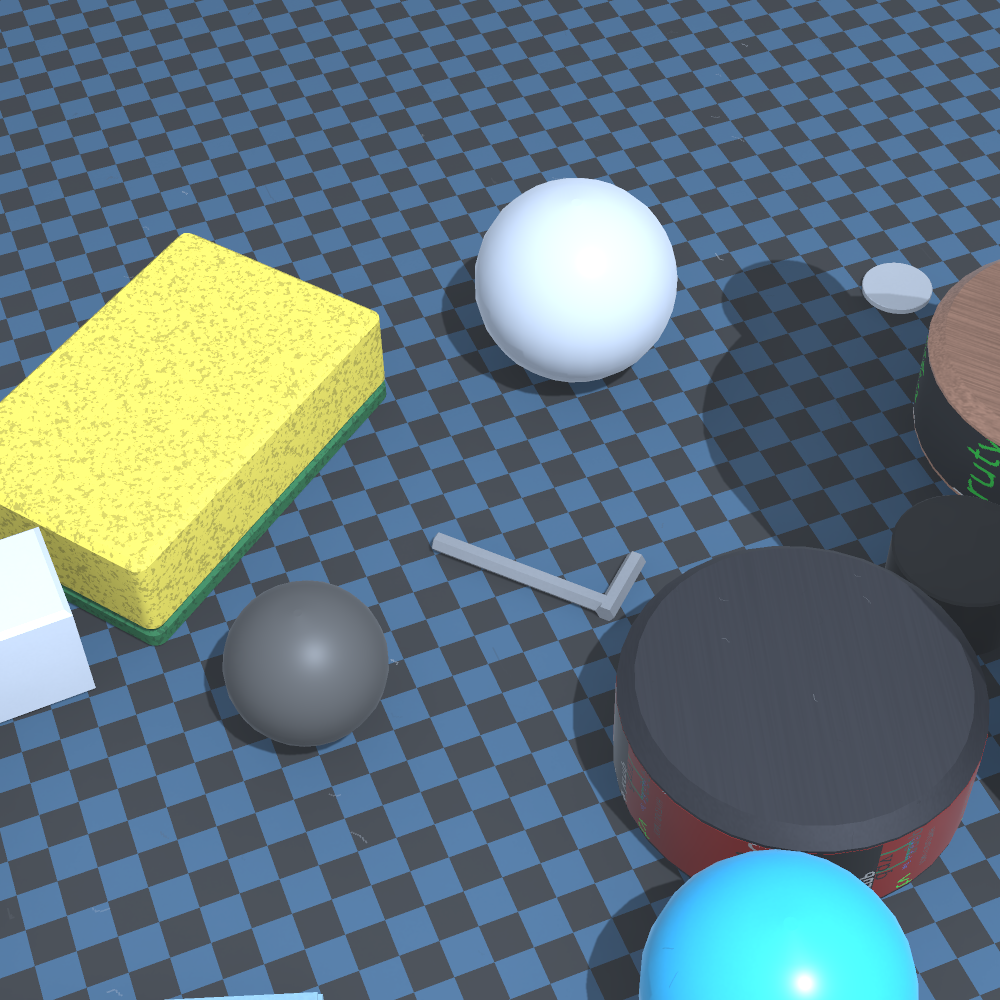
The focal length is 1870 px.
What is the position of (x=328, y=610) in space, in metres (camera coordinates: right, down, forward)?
(-0.040, 0.026, 0.438)

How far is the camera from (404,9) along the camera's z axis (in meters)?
0.659

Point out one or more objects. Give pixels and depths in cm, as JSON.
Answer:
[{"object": "coin", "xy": [897, 288], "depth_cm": 55.8}, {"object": "hex key", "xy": [546, 580], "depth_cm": 48.5}]

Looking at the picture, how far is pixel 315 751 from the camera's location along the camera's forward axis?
45.8 cm

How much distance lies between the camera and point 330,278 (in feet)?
1.866

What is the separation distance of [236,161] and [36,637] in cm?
21.5

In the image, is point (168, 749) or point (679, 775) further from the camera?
point (168, 749)

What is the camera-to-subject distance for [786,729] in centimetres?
41.8

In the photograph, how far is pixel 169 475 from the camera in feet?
1.552

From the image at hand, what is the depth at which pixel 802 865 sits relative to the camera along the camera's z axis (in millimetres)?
377

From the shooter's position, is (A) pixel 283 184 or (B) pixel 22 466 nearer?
(B) pixel 22 466

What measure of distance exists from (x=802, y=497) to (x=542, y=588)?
0.257 feet

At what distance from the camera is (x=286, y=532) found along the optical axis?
504mm

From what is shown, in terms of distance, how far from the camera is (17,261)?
577 millimetres

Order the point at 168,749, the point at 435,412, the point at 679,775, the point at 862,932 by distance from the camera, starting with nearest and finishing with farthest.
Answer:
the point at 862,932 < the point at 679,775 < the point at 168,749 < the point at 435,412

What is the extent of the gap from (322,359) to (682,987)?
20.6cm

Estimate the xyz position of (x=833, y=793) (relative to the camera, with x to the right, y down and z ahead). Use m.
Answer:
(0.072, 0.064, 0.407)

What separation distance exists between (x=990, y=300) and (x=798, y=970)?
0.723 ft
